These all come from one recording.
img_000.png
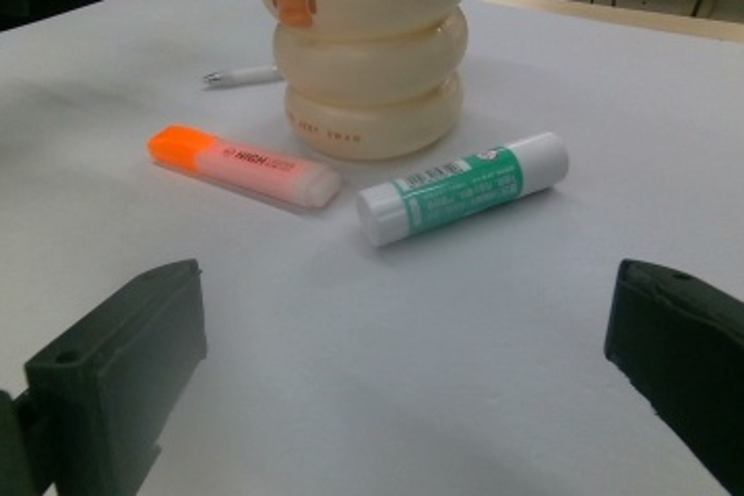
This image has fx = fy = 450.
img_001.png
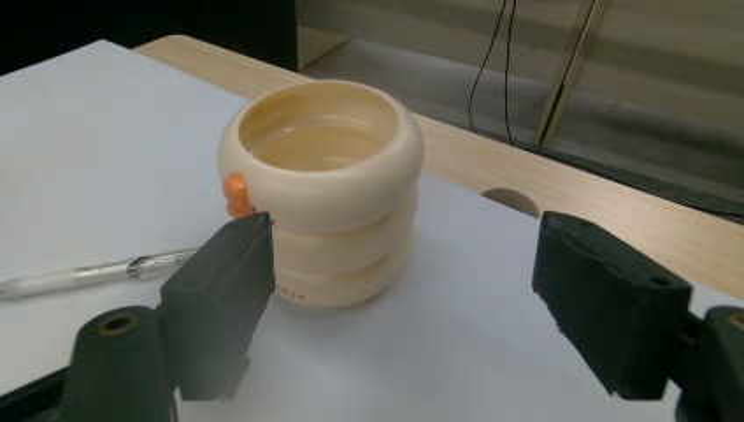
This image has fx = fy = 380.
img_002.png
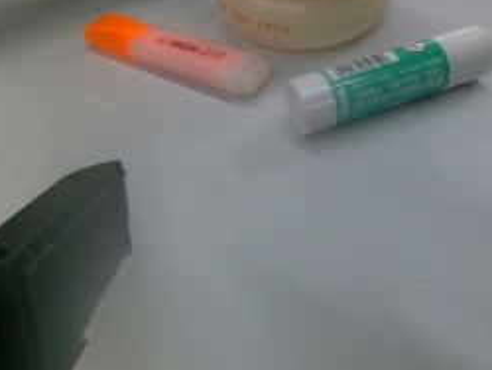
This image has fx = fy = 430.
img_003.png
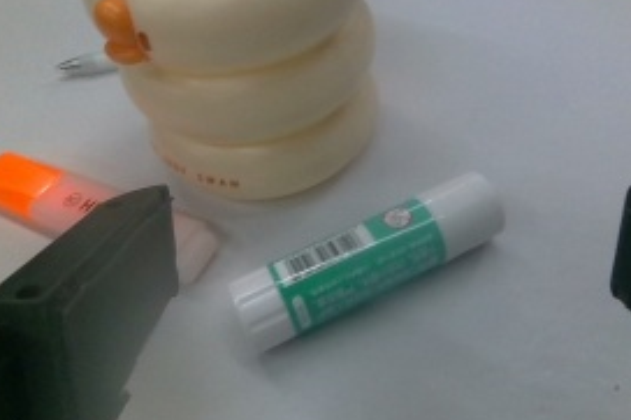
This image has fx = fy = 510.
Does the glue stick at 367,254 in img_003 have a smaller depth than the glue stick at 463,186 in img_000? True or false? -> True
